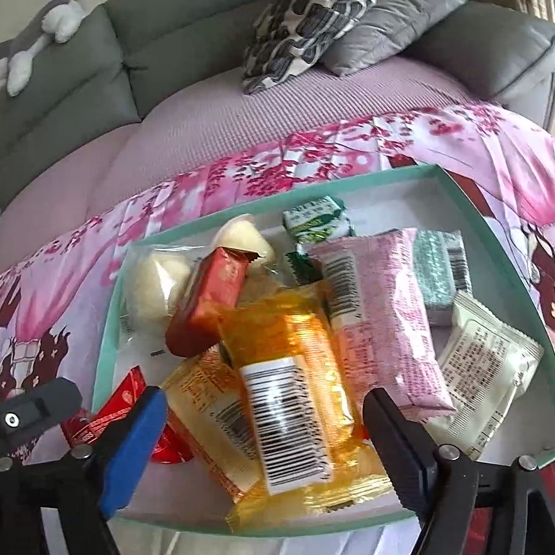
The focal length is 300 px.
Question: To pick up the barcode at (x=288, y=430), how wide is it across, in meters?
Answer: 0.023 m

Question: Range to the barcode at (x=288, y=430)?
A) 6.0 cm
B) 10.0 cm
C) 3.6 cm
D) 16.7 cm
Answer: B)

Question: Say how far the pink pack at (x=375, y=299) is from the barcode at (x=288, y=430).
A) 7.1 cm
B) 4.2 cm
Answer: A)

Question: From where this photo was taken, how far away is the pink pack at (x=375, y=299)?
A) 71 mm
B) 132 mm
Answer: B)

